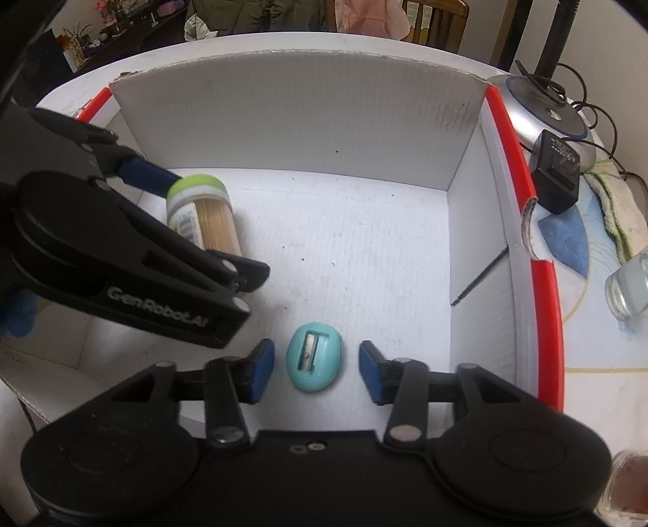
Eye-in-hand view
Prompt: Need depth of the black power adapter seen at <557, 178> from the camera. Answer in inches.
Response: Roughly 7.7 in.

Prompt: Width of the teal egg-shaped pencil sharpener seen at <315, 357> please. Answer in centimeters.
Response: 3.2 cm, roughly.

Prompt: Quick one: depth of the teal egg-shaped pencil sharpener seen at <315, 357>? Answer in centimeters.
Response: 16.4 cm or so.

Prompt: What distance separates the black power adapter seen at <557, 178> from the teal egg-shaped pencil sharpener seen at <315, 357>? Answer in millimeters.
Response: Roughly 255 mm.

